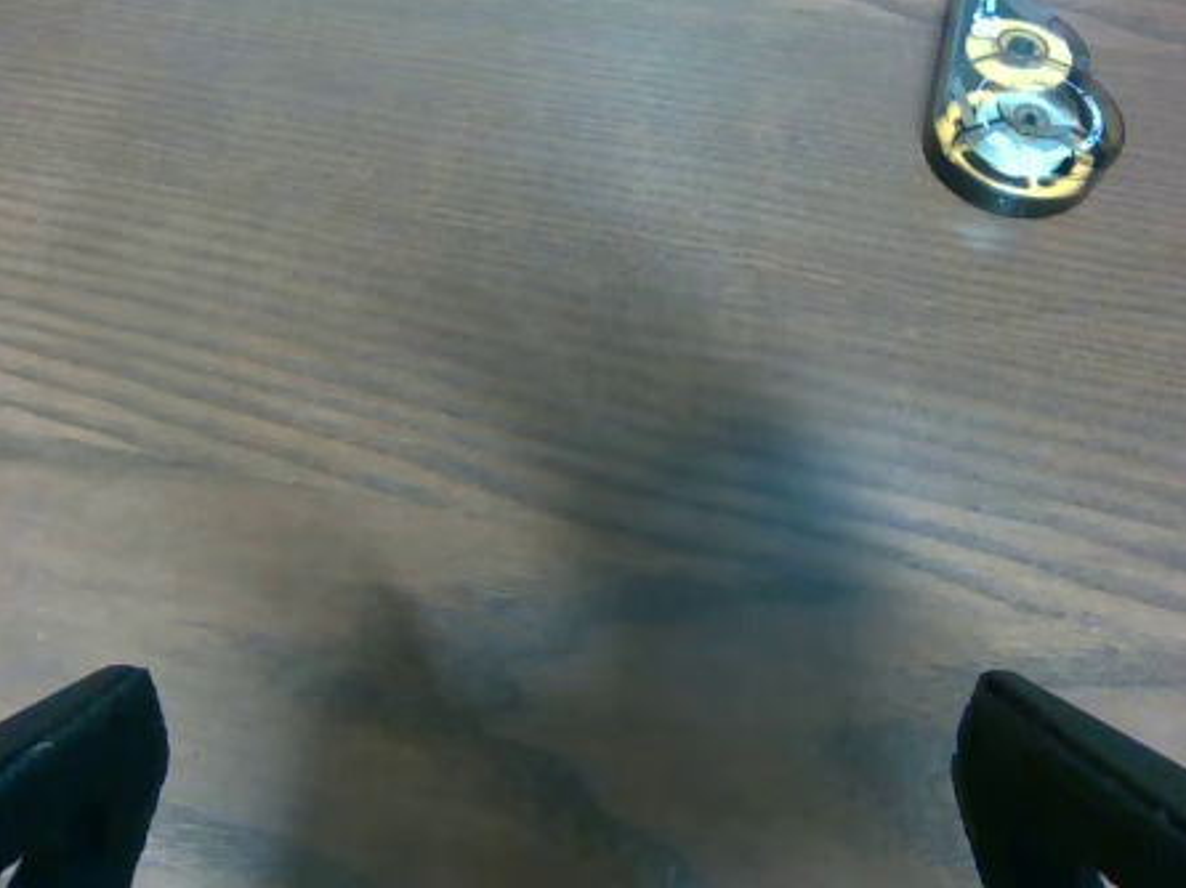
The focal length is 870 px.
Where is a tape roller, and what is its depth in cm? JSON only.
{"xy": [1022, 120], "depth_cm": 22.5}
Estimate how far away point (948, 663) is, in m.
0.173
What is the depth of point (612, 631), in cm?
17.7
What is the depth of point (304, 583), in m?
0.181
